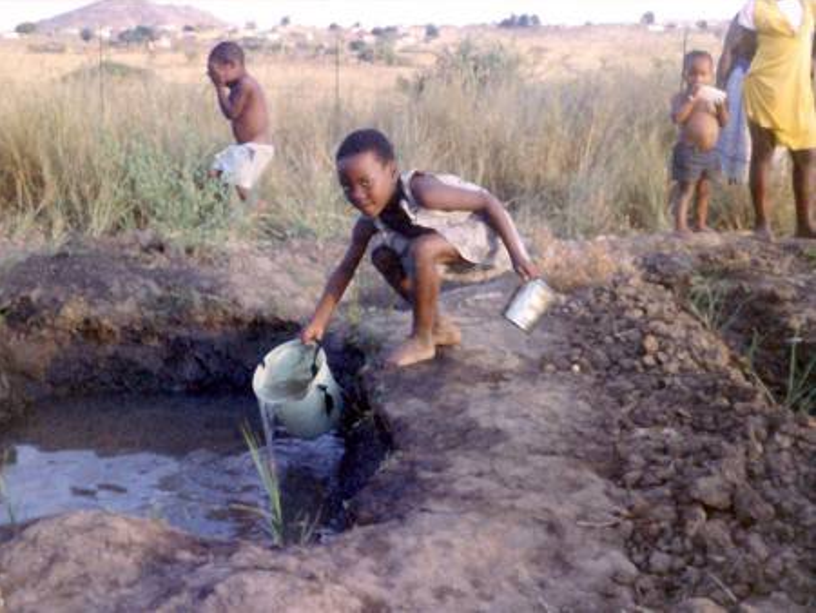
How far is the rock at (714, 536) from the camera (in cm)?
258.4
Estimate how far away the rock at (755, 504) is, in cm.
265.8
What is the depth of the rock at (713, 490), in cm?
271.3
